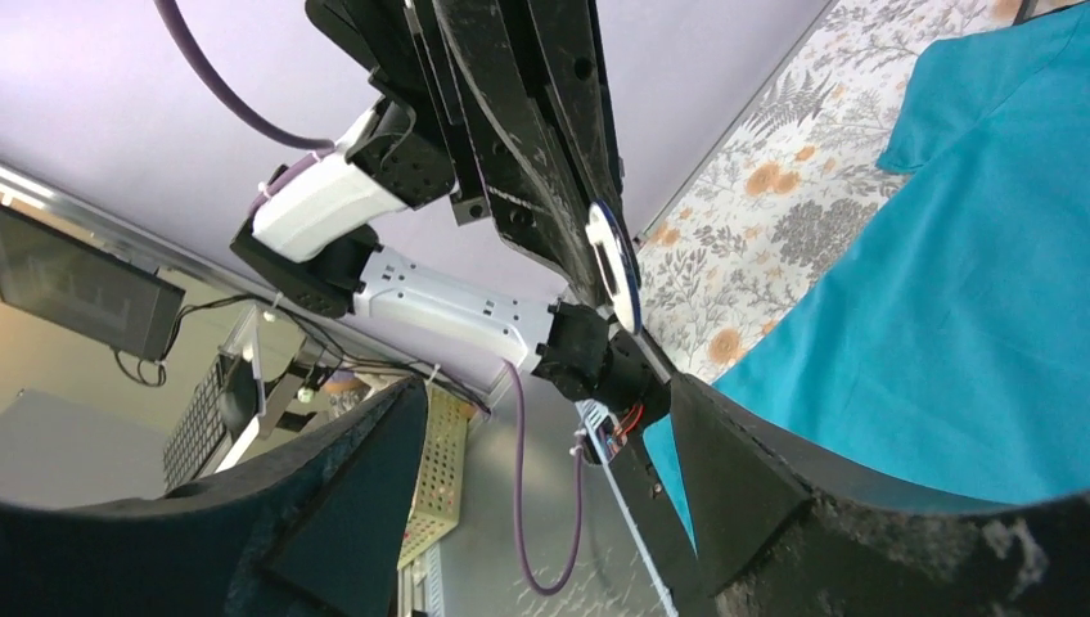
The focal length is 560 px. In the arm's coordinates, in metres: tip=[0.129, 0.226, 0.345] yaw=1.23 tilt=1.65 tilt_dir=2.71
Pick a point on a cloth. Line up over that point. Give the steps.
Cloth: at (920, 365)
Where the gripper would land: below the image
Offset right in the image ≈ 0.020 m
Offset up in the image ≈ 0.177 m
Image right, in the arm's axes = (cos(yaw), sin(yaw)) = (cos(1.23), sin(1.23)) = (0.334, 0.942)
Image up, in the arm's axes = (-sin(yaw), cos(yaw)) = (-0.942, 0.334)
Move = offset right · image right + offset up · image up = 0.020 · (0.334, 0.942) + 0.177 · (-0.942, 0.334) = (-0.160, 0.078) m
New position = tip + move = (0.129, 0.226) + (-0.160, 0.078) = (-0.031, 0.304) m
Distance to move = √((-0.160)² + 0.078²) = 0.178 m
Lined up to begin with (within 0.02 m)? 0.178 ≥ 0.02, so no
